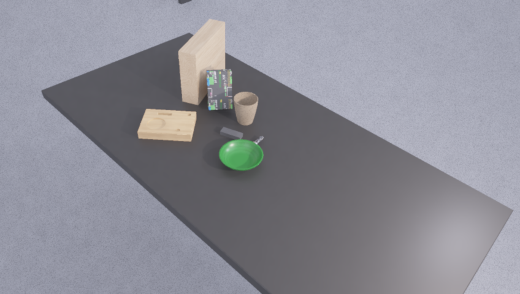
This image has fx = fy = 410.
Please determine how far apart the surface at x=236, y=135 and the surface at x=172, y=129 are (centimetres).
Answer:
about 17.2 cm
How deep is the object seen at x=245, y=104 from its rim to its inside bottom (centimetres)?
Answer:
about 7.4 cm
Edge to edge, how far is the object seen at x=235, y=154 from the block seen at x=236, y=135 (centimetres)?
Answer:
about 2.6 cm
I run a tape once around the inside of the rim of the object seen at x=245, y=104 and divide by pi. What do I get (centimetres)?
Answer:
about 6.4 cm
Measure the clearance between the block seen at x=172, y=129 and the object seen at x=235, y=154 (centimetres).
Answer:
about 9.6 cm
